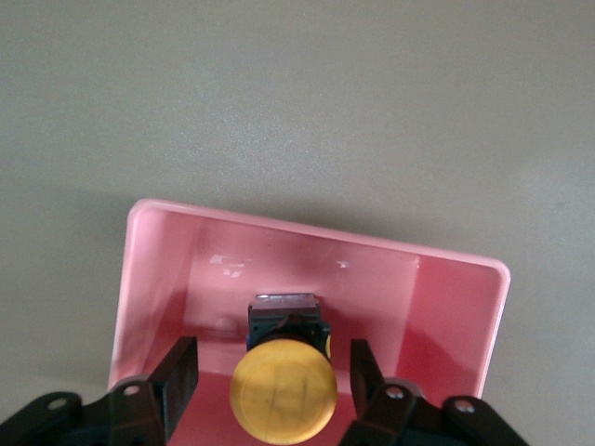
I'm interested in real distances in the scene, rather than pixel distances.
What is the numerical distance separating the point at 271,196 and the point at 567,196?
6.74 inches

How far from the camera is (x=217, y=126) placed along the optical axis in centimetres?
19.6

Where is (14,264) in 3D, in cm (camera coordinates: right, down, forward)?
(-16.0, 2.2, 20.0)

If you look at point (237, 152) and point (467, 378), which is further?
point (237, 152)

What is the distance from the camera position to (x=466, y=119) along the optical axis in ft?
0.655

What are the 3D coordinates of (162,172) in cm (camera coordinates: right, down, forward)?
(-7.6, -2.9, 19.7)

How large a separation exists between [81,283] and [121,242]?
0.033 m

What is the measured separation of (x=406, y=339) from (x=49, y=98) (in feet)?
0.779

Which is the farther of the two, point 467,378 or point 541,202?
point 541,202

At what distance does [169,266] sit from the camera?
16.7cm

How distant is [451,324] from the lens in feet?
0.546

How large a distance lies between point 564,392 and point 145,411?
0.244 meters

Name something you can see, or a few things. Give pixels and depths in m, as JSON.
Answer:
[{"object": "box", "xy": [446, 307], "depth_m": 0.173}, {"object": "button", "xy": [282, 391], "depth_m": 0.126}]

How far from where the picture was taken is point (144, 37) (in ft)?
0.623

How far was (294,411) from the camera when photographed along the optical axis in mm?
126

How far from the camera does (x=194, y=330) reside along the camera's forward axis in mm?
205

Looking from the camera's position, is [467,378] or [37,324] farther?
[37,324]

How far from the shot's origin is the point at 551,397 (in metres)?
0.219
